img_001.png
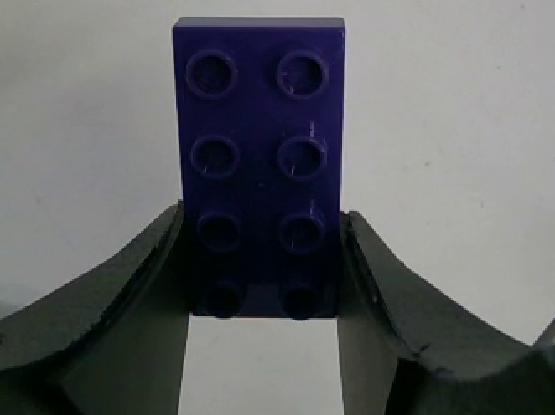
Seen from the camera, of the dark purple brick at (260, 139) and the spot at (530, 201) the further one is the spot at (530, 201).
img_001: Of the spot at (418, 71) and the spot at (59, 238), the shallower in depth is the spot at (59, 238).
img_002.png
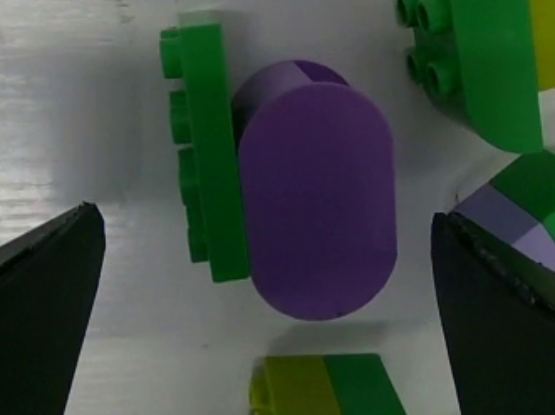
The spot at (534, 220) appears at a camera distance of 176 mm.
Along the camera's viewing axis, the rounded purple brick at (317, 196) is 159 mm out.
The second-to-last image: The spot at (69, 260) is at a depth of 323 mm.
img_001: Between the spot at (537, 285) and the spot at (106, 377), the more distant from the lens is the spot at (537, 285).
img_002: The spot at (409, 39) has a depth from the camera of 180 mm.
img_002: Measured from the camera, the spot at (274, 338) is 211 mm away.
